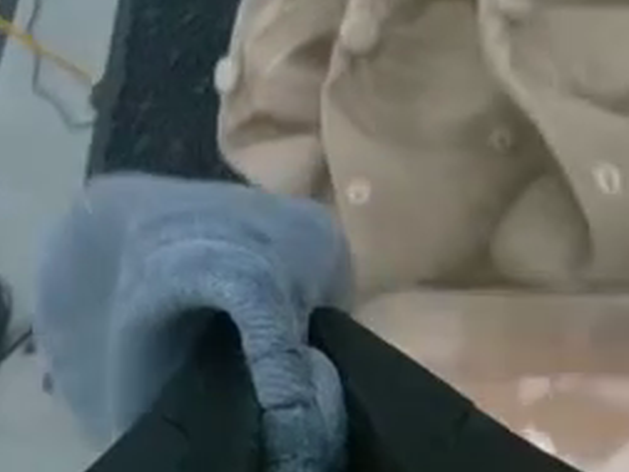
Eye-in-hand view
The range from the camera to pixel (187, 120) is 0.865 metres.
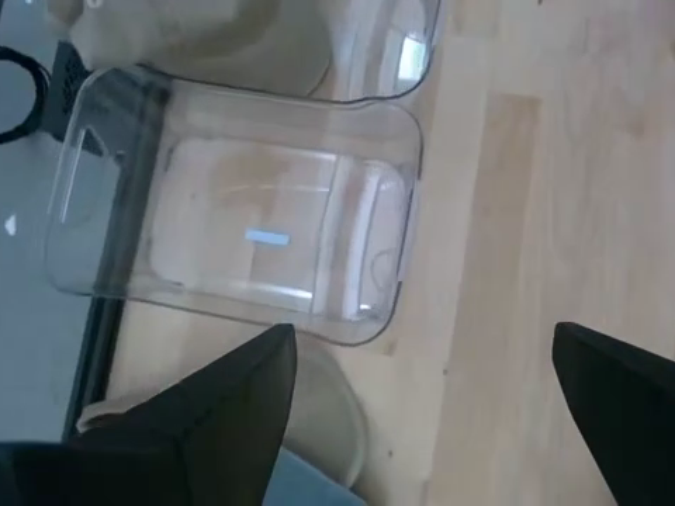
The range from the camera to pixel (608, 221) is 0.378 metres.
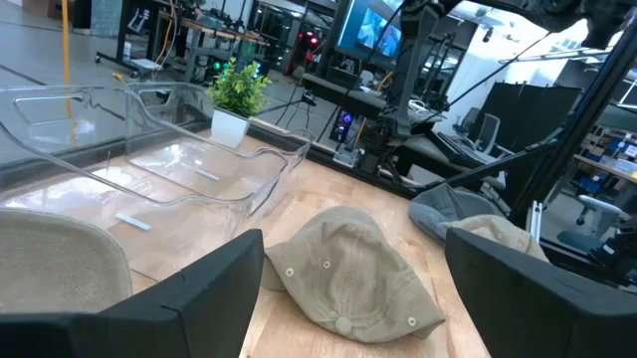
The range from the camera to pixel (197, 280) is 0.070 metres.
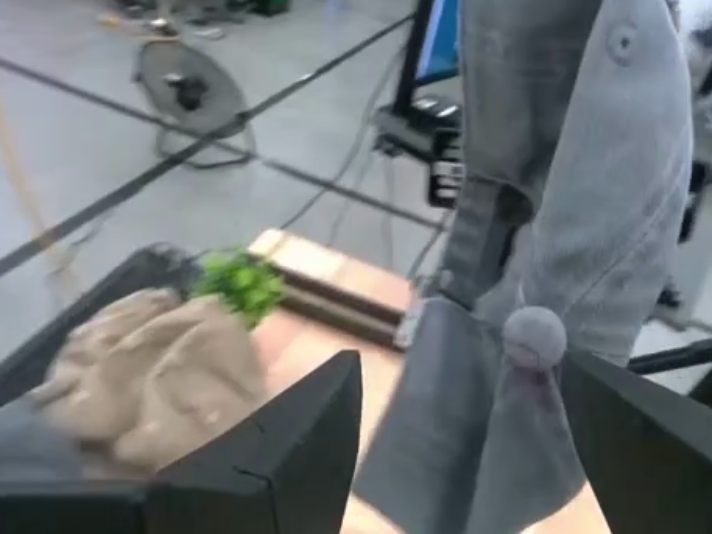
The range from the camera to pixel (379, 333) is 0.815 metres.
